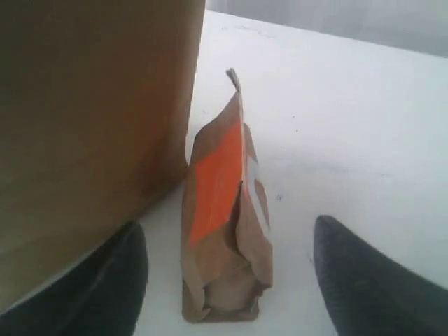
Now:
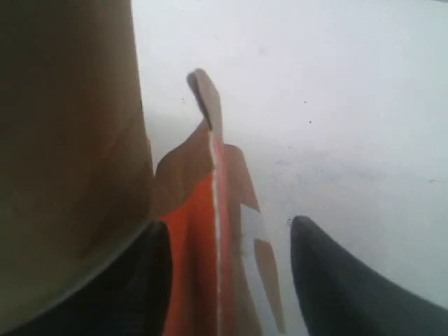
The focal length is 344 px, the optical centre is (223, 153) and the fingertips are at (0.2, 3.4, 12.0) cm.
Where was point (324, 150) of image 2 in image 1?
[306, 150]
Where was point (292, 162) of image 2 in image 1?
[282, 158]
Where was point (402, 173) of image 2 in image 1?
[362, 168]
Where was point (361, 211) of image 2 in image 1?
[331, 192]
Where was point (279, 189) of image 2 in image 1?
[272, 176]
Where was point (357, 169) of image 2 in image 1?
[330, 164]
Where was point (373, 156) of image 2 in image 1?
[342, 156]
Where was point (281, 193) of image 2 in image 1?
[273, 178]
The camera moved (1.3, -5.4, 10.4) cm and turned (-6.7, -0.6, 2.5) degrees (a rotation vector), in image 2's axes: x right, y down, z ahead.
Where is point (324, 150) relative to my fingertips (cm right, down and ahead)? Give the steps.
Same point in image 1: (306, 150)
Lens distortion: small
Without the rotation = (306, 150) rotated by (6.7, 0.6, -2.5) degrees = (309, 106)
Disparity in y = 106 - 150 = -44 px
Pixels from centre = 106 - 153 = -47 px
Depth = (focal length * move down - pixels from centre * move ahead) / disparity = (344 * (-5.4) - (-47) * 10.4) / (-44) = (-1857.6 - (-488.8)) / (-44) = -1368.8 / (-44) = 31.1 cm
Right of the camera = (x - centre x) * depth / focal length = (324 - 223) * 31.1 / 344 = 9.1 cm
Down from the camera = (y - centre y) * depth / focal length = (150 - 153) * 31.1 / 344 = -0.3 cm
Offset = (right, down, depth) - fingertips = (9.1, -0.3, 31.1) - (0.2, 3.4, 12.0) = (8.9, -3.7, 19.1) cm
If I closed now, would that point be between the fingertips? no
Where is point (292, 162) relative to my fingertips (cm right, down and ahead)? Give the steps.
Same point in image 1: (282, 158)
Lens distortion: small
Without the rotation = (282, 158) rotated by (6.7, 0.6, -2.5) degrees = (285, 115)
Disparity in y = 115 - 162 = -47 px
Pixels from centre = 115 - 153 = -38 px
Depth = (focal length * move down - pixels from centre * move ahead) / disparity = (344 * (-5.4) - (-38) * 10.4) / (-47) = (-1857.6 - (-395.2)) / (-47) = -1462.4 / (-47) = 31.1 cm
Right of the camera = (x - centre x) * depth / focal length = (292 - 223) * 31.1 / 344 = 6.2 cm
Down from the camera = (y - centre y) * depth / focal length = (162 - 153) * 31.1 / 344 = 0.8 cm
Offset = (right, down, depth) - fingertips = (6.2, 0.8, 31.1) - (0.2, 3.4, 12.0) = (6.0, -2.6, 19.1) cm
If I closed now, would that point be between the fingertips? no
